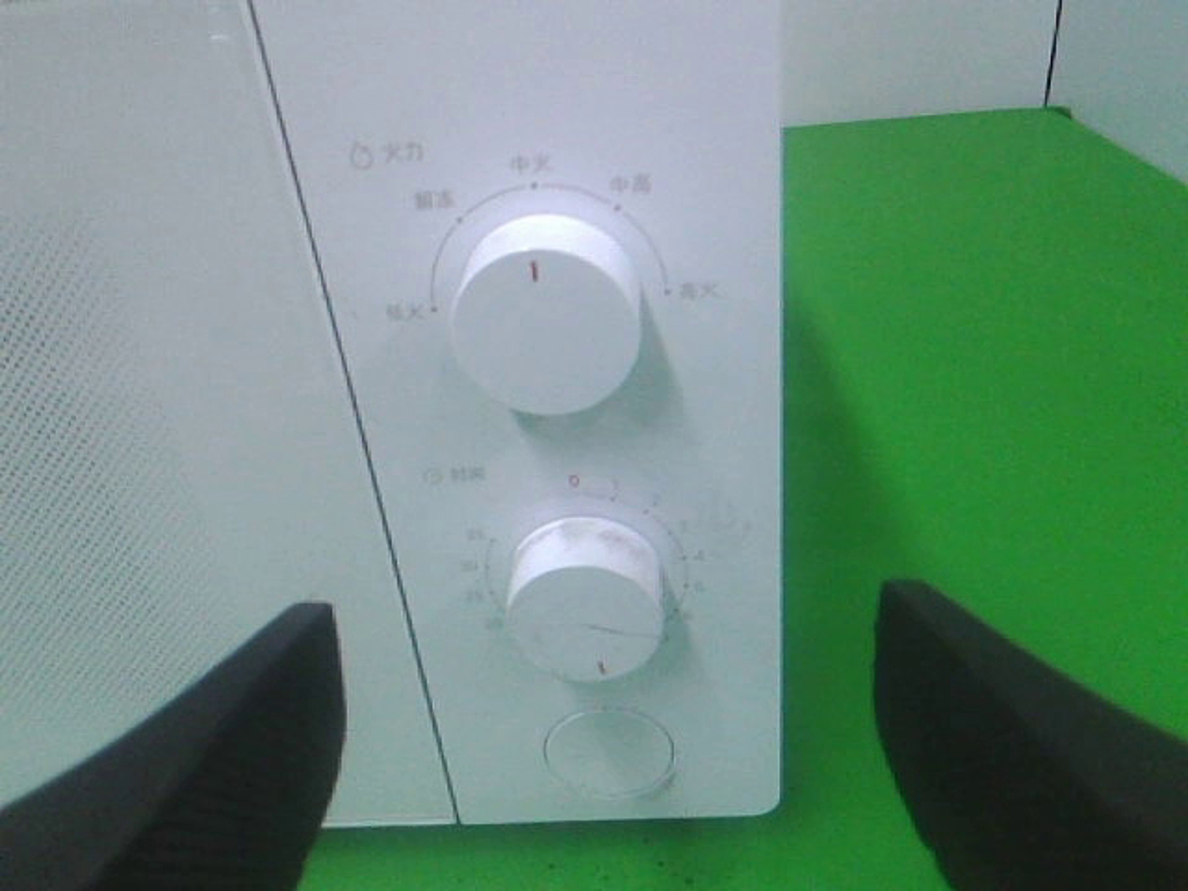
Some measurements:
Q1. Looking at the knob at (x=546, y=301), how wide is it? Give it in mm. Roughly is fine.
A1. 35

